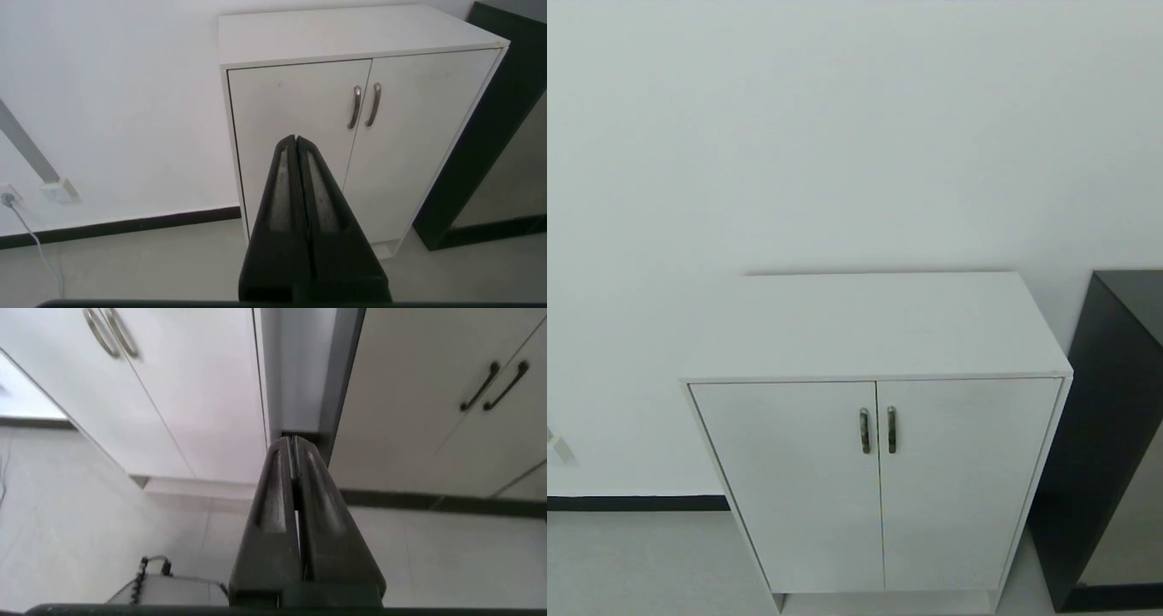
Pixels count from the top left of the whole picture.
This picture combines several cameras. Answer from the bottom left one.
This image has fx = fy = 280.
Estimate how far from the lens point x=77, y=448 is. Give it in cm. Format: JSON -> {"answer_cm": 115.2}
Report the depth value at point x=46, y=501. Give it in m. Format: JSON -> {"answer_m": 1.055}
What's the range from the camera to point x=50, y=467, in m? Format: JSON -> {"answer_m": 1.117}
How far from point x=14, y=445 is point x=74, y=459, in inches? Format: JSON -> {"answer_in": 11.1}
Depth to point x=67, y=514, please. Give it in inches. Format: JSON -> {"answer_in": 40.7}
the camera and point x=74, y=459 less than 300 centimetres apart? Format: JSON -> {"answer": true}
